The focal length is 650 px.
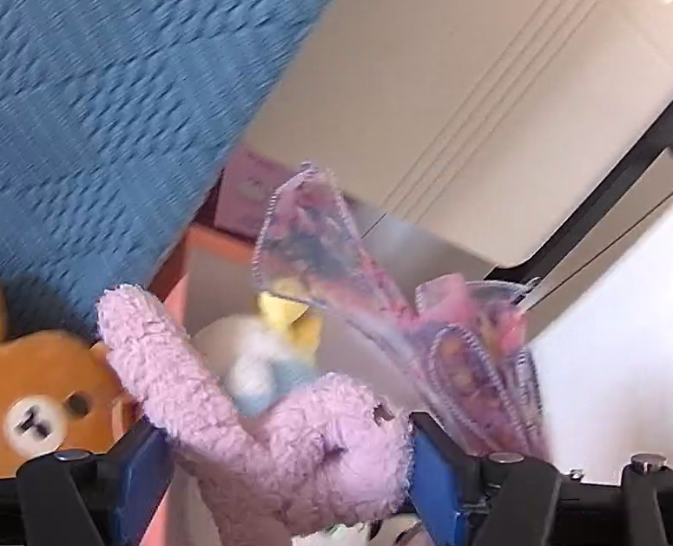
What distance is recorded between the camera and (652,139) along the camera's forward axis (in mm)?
494

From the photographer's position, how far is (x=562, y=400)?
631 millimetres

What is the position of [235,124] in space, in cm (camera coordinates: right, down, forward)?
(-5.7, -8.5, 36.8)

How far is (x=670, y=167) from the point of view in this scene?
630 mm

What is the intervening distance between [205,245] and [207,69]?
167 millimetres

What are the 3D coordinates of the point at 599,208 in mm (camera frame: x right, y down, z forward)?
(226, -55, 533)

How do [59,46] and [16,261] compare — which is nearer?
[59,46]

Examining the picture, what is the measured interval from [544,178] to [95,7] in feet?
1.20

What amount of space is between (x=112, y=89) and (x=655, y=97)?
1.332 ft

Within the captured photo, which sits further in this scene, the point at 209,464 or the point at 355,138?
the point at 355,138

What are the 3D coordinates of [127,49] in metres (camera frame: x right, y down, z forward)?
(-0.114, -0.125, 0.340)

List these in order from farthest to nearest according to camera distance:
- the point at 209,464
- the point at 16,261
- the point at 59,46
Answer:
the point at 16,261 → the point at 59,46 → the point at 209,464

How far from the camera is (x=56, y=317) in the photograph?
45.2 centimetres

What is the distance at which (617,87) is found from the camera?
1.535 ft

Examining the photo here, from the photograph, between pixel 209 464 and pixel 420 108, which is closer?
pixel 209 464

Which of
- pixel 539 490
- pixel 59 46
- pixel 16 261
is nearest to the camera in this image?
pixel 539 490

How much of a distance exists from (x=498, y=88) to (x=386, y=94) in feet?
0.27

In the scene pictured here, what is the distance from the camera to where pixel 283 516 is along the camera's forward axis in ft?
0.46

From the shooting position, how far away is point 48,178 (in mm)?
392

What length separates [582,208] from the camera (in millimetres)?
541

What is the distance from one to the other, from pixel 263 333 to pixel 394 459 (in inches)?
12.59

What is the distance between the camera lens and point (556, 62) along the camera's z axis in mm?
450

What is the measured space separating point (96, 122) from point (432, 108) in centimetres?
23.6
